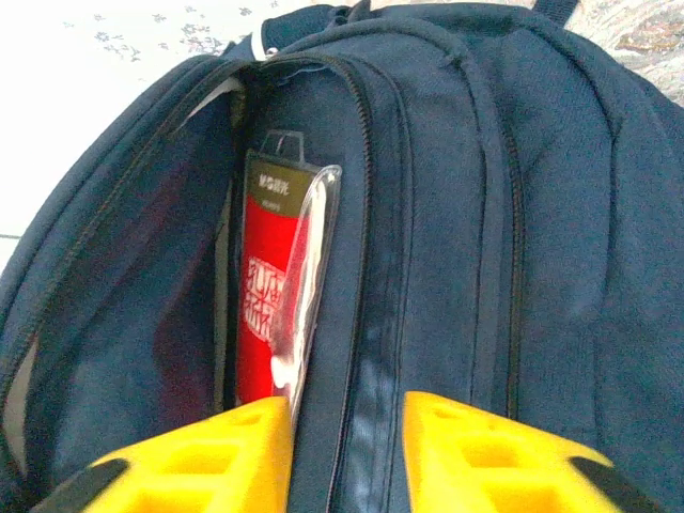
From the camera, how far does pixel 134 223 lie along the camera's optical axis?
135 mm

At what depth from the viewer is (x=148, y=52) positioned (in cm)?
45.6

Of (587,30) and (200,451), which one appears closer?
(200,451)

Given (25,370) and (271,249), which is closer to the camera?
(25,370)

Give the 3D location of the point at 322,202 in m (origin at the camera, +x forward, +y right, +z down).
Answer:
(0.143, -0.007, -0.019)

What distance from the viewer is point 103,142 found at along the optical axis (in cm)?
11.4

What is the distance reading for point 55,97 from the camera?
484 mm

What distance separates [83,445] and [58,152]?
1.888 ft

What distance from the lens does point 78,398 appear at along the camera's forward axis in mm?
132

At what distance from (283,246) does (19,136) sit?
1.819ft

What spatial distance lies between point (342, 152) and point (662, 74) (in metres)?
0.18

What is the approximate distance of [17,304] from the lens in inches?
4.30

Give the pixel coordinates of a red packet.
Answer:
[274, 310]

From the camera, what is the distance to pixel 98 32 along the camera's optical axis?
42.1 centimetres

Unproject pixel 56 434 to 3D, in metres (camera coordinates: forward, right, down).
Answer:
(0.128, -0.089, 0.055)

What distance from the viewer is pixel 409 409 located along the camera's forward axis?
0.273ft

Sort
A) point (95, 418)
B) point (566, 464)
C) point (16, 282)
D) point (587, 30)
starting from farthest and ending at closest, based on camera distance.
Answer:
point (587, 30), point (95, 418), point (16, 282), point (566, 464)

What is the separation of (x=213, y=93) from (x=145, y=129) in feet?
0.10
